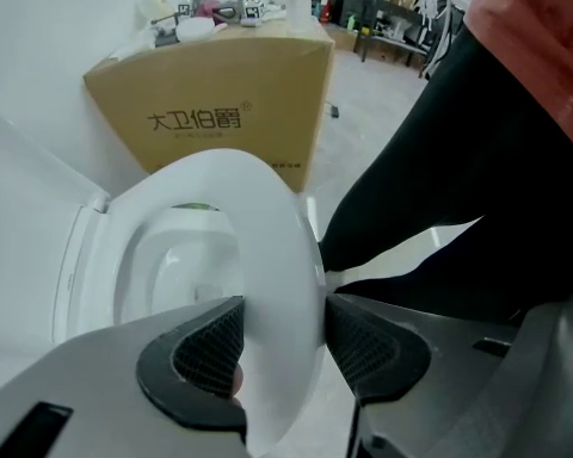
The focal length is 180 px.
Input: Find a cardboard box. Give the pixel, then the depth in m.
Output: 216,109, 0.421 m
